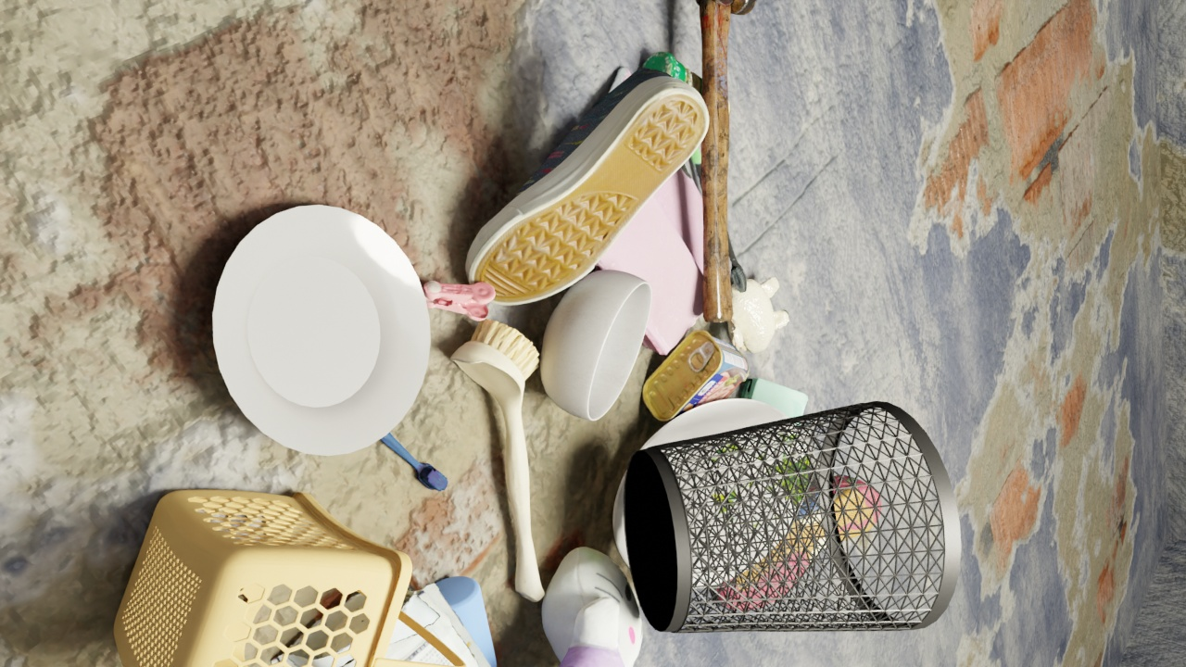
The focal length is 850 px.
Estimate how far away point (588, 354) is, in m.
0.714
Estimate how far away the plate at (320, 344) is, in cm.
59.6
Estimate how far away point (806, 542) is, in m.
1.002
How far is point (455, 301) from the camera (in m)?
0.657
